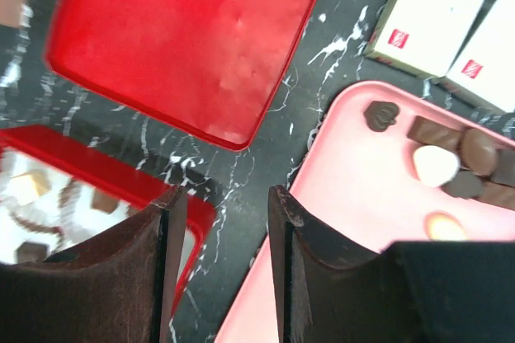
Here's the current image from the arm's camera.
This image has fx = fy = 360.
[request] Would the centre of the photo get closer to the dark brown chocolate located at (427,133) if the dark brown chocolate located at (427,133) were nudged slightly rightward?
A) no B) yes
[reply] A
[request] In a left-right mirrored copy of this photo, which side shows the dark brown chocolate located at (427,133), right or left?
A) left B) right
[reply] A
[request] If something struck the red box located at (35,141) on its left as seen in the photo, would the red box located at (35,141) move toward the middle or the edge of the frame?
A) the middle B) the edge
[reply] A
